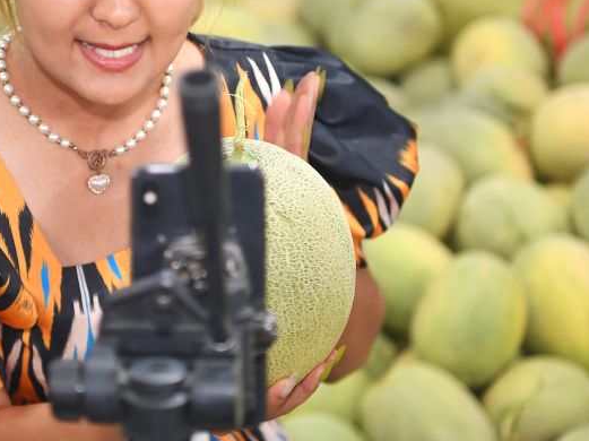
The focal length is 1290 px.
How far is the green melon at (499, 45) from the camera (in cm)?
334.4
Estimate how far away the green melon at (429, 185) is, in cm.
270.9
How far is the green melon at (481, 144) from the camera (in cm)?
290.2
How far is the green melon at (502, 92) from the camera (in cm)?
311.5
